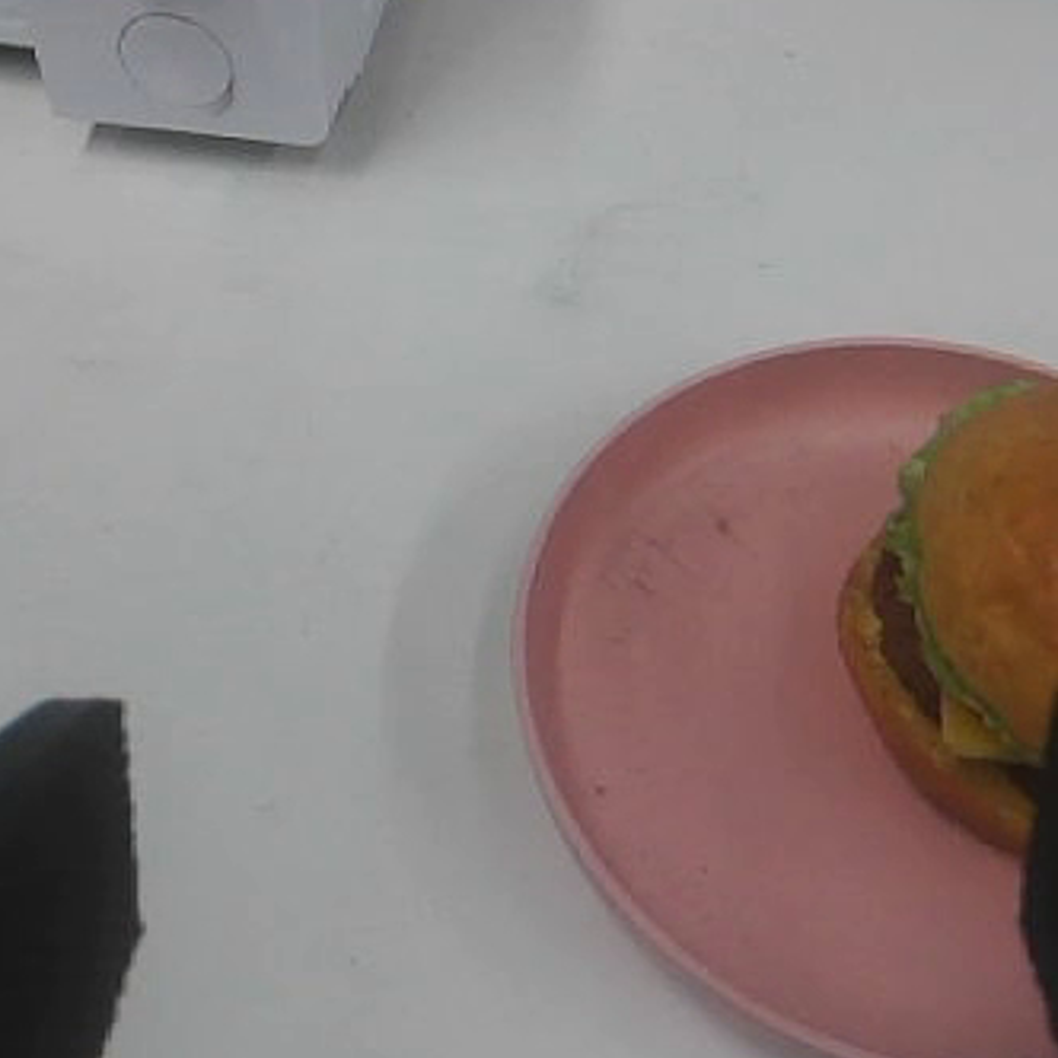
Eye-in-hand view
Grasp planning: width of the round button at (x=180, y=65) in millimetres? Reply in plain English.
Side to side, the width of the round button at (x=180, y=65) is about 36 mm.
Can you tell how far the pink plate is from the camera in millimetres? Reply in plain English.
In camera coordinates, the pink plate has a depth of 385 mm.
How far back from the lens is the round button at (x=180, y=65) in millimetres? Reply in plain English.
Along the camera's viewing axis, the round button at (x=180, y=65) is 505 mm out.
